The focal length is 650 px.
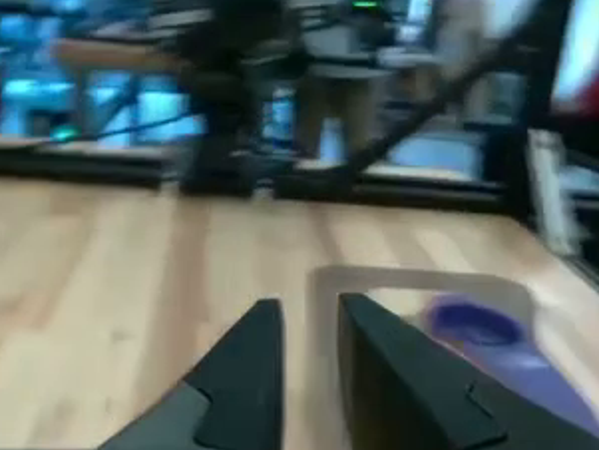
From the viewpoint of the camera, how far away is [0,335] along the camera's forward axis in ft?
1.390

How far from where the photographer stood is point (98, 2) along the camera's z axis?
3.200 meters

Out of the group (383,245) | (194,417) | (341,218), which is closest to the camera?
(194,417)

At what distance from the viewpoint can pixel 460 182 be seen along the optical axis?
0.832 metres

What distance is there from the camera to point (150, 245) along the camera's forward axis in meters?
0.591

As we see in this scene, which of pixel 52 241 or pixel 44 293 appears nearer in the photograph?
pixel 44 293

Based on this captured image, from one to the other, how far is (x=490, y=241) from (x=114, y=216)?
1.309 ft

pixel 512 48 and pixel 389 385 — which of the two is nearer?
pixel 389 385

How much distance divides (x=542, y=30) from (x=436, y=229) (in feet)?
0.811

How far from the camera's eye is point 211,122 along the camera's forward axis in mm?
729

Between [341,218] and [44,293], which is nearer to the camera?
[44,293]

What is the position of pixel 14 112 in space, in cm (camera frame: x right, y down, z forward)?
(-134.8, -53.3, 293.6)

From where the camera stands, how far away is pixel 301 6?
1.996 feet

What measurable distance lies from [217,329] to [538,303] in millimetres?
287

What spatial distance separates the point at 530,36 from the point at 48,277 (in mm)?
567

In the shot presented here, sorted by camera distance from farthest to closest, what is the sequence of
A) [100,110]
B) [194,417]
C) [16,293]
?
[100,110]
[16,293]
[194,417]

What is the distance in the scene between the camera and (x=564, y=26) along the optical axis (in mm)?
717

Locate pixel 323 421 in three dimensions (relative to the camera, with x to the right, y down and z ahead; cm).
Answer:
(1.3, 11.6, 38.8)

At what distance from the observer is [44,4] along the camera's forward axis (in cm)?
316.2

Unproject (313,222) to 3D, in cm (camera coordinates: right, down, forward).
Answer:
(1.3, -0.4, 69.9)

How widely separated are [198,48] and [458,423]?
0.541 metres

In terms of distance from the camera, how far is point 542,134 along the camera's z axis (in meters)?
0.764

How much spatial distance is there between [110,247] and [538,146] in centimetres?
49.7
